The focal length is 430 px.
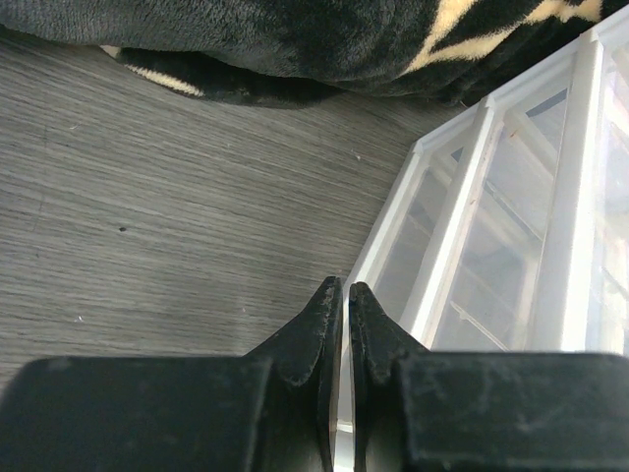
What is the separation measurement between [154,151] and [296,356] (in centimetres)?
16.6

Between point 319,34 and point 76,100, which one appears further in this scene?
point 76,100

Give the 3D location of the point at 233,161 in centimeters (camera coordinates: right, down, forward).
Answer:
(-4.3, -4.0, 23.6)

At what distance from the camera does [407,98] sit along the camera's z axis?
0.334 meters

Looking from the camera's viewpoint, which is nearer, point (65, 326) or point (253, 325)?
point (65, 326)

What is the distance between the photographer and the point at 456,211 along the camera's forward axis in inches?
7.24

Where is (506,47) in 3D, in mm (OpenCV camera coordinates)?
(100, -98, 213)

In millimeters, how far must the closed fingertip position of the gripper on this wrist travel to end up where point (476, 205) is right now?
80

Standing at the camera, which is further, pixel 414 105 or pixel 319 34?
pixel 414 105

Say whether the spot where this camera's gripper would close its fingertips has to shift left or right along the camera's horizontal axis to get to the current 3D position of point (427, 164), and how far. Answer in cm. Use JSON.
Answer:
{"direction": "right", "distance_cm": 6.6}

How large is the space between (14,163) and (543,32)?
0.830 feet

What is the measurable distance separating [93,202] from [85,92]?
54 millimetres

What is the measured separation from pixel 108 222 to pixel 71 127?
46 mm

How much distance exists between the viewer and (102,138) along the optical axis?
0.204 m

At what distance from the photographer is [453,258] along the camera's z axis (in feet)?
0.569

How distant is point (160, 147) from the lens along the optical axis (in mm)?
217

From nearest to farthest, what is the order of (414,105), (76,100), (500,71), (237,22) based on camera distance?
(237,22), (76,100), (500,71), (414,105)

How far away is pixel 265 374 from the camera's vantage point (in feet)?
0.118

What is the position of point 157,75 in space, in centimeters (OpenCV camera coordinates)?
(-7.8, -8.0, 21.9)

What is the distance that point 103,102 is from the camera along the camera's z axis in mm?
209

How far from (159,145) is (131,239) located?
0.051 meters

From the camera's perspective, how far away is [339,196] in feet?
0.881

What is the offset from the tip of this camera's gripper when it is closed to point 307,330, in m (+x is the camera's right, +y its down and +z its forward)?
(-0.012, 0.002, -0.054)

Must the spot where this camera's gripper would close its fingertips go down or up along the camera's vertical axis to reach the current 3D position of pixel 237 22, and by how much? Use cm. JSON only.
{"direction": "up", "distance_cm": 10.0}

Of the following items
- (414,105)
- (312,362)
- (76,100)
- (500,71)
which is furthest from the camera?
(414,105)

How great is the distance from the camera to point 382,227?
25.7cm

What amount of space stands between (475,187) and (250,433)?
183 millimetres
